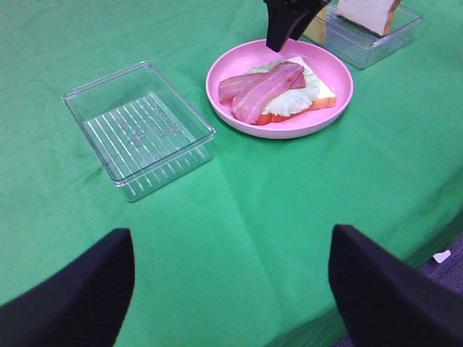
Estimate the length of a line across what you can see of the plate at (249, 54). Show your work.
Physical span ≈ 20.7 cm
Edge pixels: (206, 88), (353, 88)
Span in the image = 353 - 206 = 147 px
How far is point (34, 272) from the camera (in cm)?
37.7
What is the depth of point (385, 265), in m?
0.089
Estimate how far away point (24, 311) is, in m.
0.071
